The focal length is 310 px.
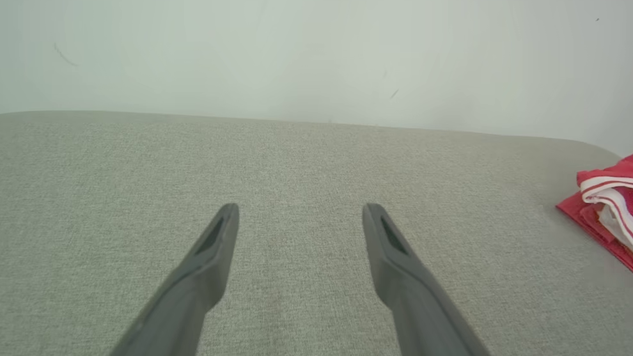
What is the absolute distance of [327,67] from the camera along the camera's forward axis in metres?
0.551

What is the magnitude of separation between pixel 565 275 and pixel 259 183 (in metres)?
0.273

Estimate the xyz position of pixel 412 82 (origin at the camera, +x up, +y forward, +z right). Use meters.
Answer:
(0.182, 0.604, 0.179)

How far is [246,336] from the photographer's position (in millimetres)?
178

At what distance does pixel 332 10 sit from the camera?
49.7cm

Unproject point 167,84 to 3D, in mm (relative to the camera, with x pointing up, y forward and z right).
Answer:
(157, 504, -251)

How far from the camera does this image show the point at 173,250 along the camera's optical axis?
0.695ft

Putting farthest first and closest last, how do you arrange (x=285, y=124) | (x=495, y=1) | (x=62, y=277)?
(x=495, y=1) > (x=285, y=124) > (x=62, y=277)

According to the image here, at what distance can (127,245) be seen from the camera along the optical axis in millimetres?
208

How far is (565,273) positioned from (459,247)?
0.310 feet

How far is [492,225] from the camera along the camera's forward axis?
298mm

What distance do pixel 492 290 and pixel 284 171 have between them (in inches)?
7.83

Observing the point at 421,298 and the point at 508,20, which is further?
the point at 508,20

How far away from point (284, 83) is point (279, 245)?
0.388 metres

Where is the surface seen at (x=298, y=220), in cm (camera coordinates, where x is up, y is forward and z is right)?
(-3.5, 25.4, -1.6)

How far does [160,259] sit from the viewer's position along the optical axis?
204 mm

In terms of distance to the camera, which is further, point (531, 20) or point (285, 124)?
point (531, 20)

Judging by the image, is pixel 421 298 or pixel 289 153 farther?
pixel 289 153

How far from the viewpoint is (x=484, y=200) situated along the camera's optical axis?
331 millimetres

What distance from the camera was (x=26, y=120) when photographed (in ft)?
1.068

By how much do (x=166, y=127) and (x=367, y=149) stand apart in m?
0.239

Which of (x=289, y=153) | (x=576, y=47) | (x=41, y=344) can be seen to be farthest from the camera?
(x=576, y=47)

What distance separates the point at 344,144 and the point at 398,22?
0.939 feet
